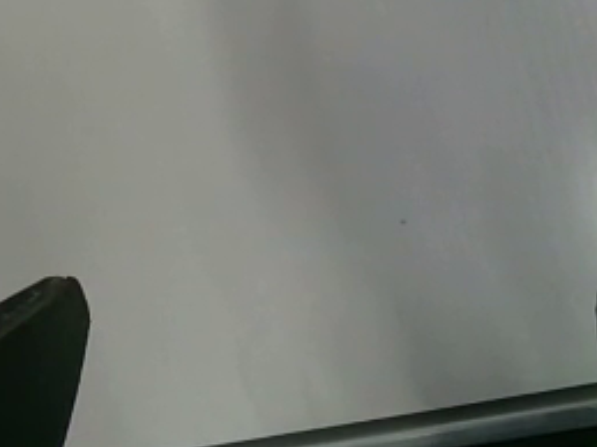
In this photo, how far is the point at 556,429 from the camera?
319 mm

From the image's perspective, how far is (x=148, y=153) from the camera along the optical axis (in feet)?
1.073

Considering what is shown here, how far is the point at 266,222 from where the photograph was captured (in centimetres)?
32.3

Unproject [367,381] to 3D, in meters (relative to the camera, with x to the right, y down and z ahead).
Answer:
(0.025, 0.057, 0.332)

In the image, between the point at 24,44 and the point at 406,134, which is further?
the point at 24,44

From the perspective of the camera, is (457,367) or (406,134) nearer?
(406,134)

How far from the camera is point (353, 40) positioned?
295 millimetres

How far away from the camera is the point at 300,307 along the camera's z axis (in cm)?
33.0

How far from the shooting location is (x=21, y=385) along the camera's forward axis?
12.4cm

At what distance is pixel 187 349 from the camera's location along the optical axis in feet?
1.140

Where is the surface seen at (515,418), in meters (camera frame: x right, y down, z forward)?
(0.077, 0.069, 0.321)

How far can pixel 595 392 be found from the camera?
311 mm

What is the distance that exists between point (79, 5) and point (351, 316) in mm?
147

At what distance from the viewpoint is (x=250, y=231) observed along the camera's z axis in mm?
326

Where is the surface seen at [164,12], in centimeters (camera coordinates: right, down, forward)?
(-4.6, -7.3, 30.9)

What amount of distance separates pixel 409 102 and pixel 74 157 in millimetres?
126

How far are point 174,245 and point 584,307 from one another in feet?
0.484

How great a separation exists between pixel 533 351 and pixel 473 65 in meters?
0.101

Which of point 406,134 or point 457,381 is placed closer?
point 406,134

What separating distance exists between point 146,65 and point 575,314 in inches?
6.75

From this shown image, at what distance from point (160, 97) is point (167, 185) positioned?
0.105ft
